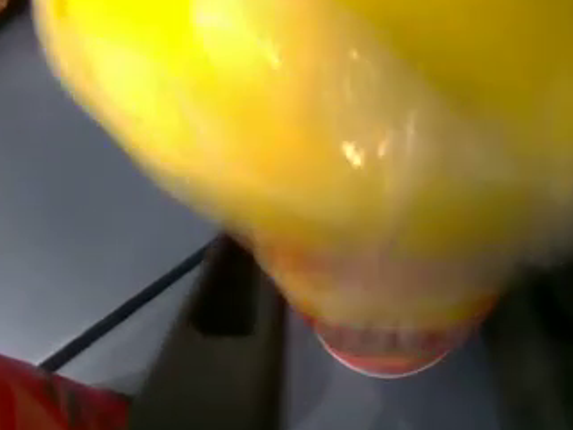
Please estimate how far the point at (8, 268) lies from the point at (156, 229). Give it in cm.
7 cm.
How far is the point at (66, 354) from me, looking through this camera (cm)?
25 cm.
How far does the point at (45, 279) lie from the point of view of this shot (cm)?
27 cm.
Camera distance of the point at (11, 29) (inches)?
13 in.
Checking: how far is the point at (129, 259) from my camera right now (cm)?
27 cm.
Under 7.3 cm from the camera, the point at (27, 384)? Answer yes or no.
No.
